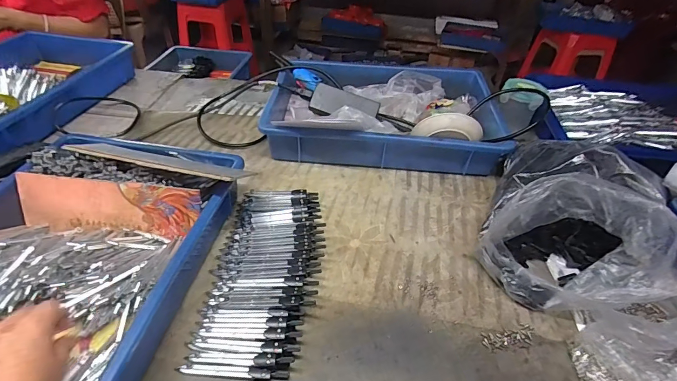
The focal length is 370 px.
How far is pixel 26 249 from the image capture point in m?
0.436

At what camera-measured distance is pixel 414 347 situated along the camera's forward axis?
415mm

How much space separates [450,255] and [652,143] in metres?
0.447

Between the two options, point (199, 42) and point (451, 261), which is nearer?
point (451, 261)

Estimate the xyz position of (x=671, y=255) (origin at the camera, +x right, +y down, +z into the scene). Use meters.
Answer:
(0.360, 0.071, 0.400)

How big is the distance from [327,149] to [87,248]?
375mm

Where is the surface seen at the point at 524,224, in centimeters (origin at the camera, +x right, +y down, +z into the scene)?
(26.2, 4.8, 51.9)

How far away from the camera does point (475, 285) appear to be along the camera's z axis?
0.484 meters

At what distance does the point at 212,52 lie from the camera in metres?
1.234

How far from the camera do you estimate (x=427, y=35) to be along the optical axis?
2454 millimetres

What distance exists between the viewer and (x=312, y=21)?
7.919 feet

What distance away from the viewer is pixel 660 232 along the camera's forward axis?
0.405 meters

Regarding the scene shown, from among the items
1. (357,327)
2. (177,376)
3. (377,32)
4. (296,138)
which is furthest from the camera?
(377,32)

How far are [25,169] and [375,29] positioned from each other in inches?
86.11

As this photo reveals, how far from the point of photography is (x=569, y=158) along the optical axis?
1.695 ft

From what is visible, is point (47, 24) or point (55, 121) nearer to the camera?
point (55, 121)

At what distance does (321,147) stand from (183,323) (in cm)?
34.8

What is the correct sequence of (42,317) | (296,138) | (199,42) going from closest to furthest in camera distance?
1. (42,317)
2. (296,138)
3. (199,42)

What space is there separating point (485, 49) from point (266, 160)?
2104 millimetres

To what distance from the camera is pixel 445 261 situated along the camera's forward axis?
1.687 ft

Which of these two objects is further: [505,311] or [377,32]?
[377,32]

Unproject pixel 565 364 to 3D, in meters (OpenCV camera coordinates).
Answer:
(0.250, 0.192, 0.407)

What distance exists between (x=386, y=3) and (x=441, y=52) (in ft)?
1.599
